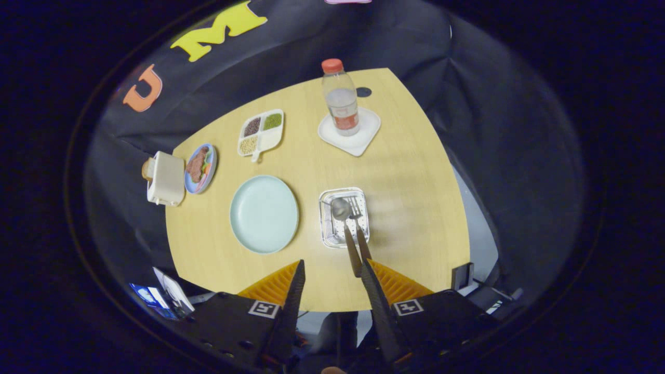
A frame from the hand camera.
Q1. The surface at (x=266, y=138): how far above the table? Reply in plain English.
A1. Its height is 0.6in.

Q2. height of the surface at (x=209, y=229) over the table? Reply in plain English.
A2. Its height is 0.0in.

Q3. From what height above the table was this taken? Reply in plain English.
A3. It's 13.5in up.

